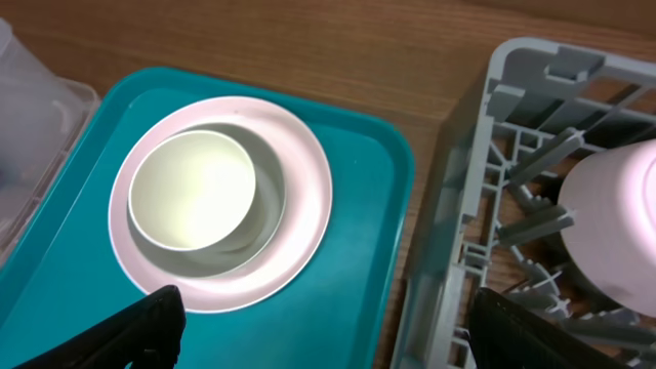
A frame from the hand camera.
The grey dish rack at (538,106) lies ahead of the gripper tips, along the gripper axis, by 20 cm.
To grasp the grey dish rack at (538,106), the jaws have to slide right.
The lateral correction needed for the round plate at (223,292) is to the left.
